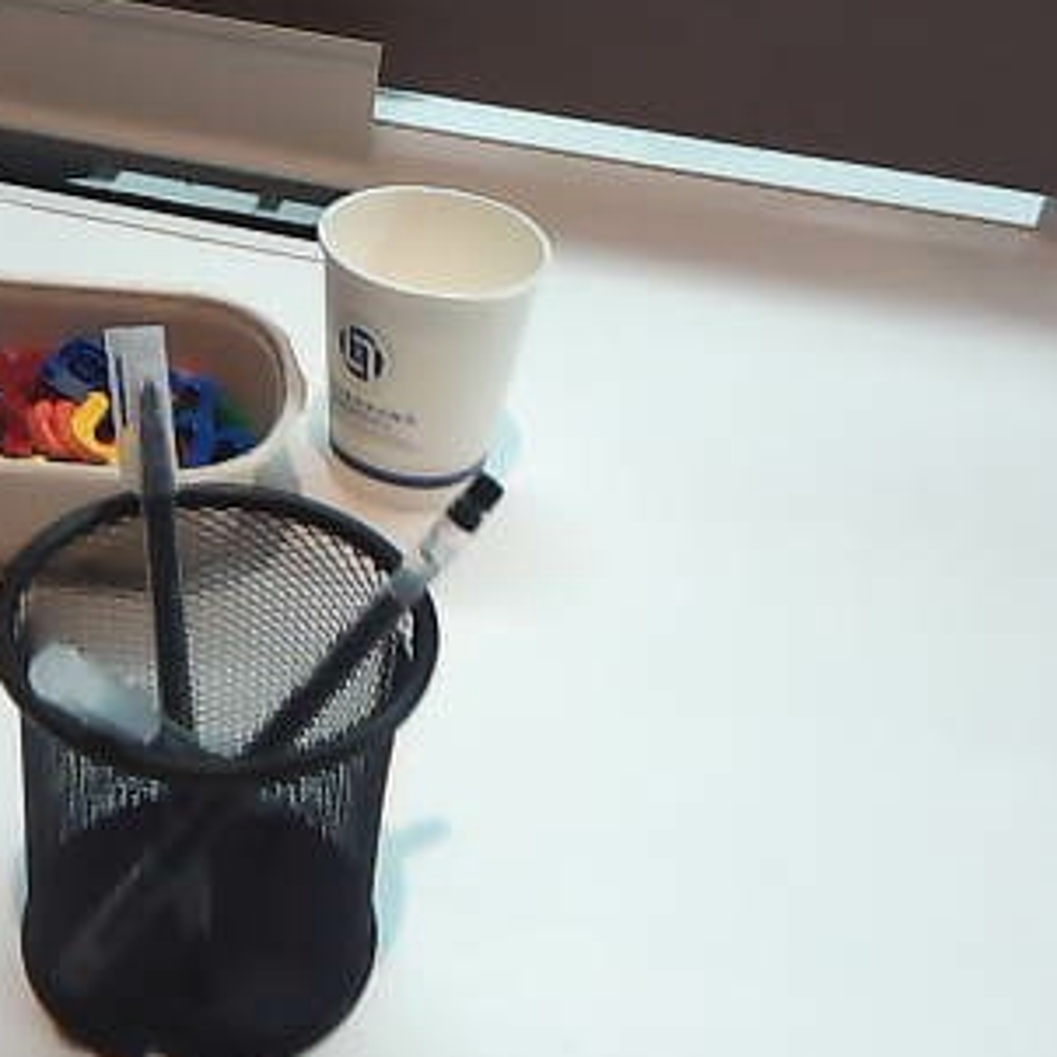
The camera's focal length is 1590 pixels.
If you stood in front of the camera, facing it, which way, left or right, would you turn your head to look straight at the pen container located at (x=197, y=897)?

right

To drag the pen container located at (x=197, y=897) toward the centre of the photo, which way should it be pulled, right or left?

right

